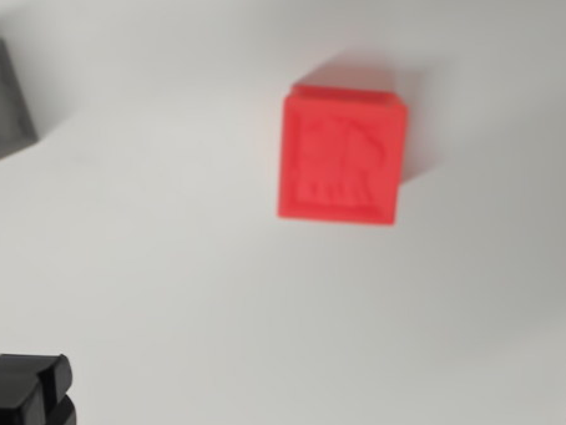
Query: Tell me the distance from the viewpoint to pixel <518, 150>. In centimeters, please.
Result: 31.7 cm.
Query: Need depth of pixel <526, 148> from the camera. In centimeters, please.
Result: 31.7 cm.
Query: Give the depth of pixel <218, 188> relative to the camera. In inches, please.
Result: 13.3 in.
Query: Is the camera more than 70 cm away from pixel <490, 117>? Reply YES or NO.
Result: NO.
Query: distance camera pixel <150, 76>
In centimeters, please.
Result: 32.3 cm.
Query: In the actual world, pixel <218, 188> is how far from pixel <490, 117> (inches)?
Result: 5.7 in.
